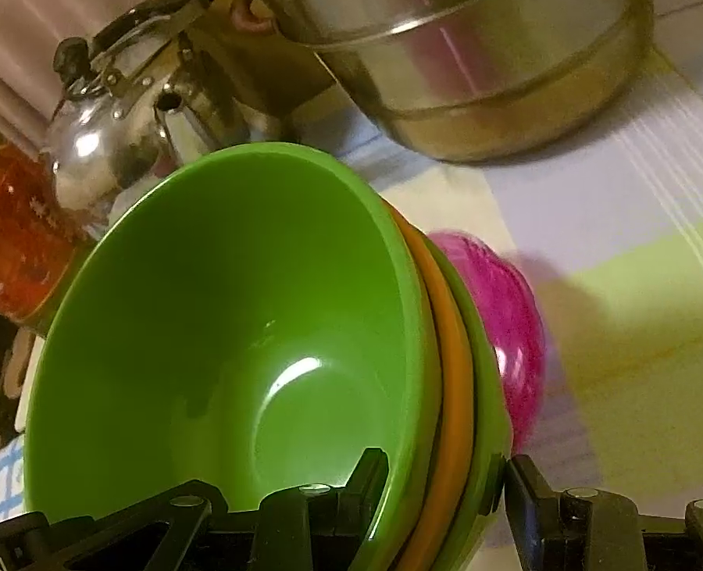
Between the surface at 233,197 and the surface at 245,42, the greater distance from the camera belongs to the surface at 245,42.
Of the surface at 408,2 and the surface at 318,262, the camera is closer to the surface at 318,262.
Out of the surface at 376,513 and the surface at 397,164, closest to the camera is the surface at 376,513.
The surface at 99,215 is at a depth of 49.8 centimeters.
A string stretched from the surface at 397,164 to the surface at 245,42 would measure 21.6 centimeters.
